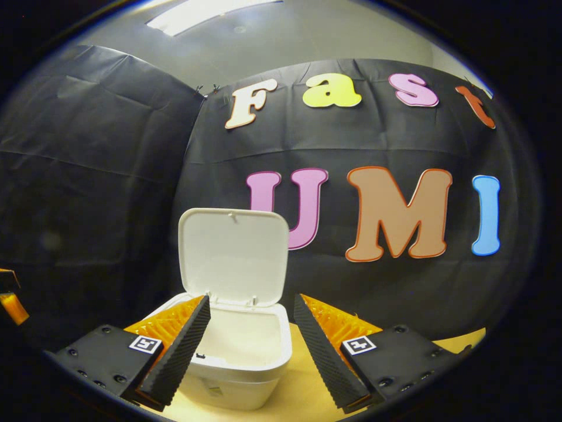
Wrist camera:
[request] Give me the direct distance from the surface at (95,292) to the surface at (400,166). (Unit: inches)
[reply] 47.8 inches
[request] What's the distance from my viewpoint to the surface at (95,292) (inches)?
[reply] 16.1 inches
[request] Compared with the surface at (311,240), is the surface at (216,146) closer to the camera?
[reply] Nope
